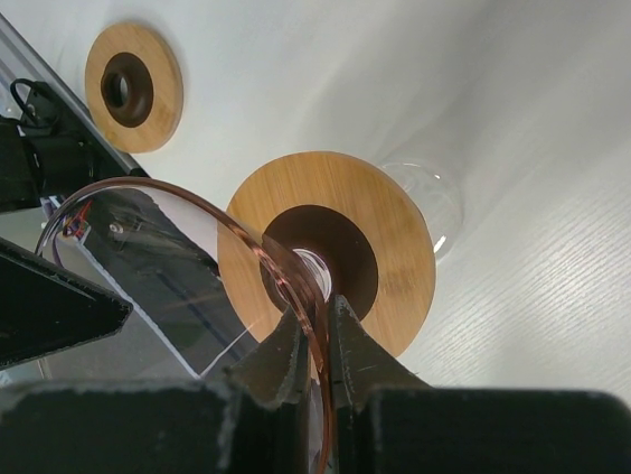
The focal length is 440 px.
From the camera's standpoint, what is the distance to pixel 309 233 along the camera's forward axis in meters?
0.216

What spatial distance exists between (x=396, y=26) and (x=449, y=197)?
13.0 centimetres

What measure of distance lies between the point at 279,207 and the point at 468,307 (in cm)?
18.9

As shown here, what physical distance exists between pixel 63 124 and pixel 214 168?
0.677 ft

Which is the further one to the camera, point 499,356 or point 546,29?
point 499,356

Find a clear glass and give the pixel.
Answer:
(432,204)

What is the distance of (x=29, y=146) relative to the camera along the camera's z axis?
1.393ft

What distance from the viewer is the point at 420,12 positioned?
30.9cm

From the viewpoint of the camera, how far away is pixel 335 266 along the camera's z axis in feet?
0.695

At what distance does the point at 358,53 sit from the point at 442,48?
63mm

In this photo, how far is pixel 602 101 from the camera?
27.0cm

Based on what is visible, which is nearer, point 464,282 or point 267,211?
point 267,211

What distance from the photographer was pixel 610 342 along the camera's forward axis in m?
0.295

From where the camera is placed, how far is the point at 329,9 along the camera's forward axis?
1.109 ft

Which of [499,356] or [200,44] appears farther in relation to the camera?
[200,44]

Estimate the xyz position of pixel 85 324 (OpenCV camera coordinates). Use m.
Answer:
(-0.081, 0.031, 0.154)

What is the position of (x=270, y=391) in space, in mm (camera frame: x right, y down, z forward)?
(-7, 25, 70)

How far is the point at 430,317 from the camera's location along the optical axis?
35.2cm
